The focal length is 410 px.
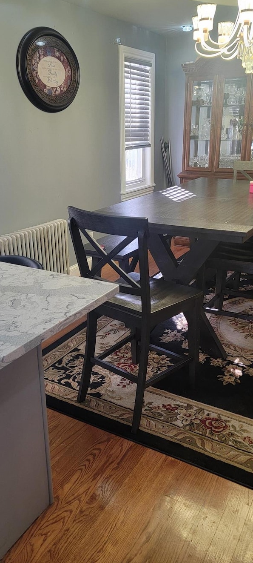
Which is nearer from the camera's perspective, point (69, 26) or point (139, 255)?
point (139, 255)

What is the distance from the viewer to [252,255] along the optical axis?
2628 mm

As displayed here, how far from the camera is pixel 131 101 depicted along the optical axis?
424cm

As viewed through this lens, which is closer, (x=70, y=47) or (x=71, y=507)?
(x=71, y=507)

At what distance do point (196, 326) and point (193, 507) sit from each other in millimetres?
845

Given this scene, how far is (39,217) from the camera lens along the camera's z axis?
3.25 m

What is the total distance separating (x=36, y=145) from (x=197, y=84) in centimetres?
229

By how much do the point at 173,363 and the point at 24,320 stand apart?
147cm

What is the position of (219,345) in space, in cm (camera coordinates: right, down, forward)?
(54, 37, 241)

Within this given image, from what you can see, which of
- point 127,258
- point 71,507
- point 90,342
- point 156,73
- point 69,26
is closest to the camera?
point 71,507

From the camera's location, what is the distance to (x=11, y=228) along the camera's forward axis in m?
3.00

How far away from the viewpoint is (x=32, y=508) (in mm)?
1397

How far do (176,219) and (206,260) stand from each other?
35cm

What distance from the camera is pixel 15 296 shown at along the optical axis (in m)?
1.23

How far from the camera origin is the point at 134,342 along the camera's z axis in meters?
2.33

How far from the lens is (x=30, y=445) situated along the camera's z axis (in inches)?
51.3

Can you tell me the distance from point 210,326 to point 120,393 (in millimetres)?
663

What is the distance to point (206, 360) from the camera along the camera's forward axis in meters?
2.41

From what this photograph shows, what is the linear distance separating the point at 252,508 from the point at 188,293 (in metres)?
0.92

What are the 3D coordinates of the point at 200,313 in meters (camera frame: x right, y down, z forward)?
(0.42, 0.18, 2.32)

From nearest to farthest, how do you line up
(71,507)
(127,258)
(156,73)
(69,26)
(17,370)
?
(17,370) < (71,507) < (127,258) < (69,26) < (156,73)

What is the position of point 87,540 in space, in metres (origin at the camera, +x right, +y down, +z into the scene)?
(-0.13, 0.85, 1.37)

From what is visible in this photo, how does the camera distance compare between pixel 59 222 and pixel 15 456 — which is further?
pixel 59 222
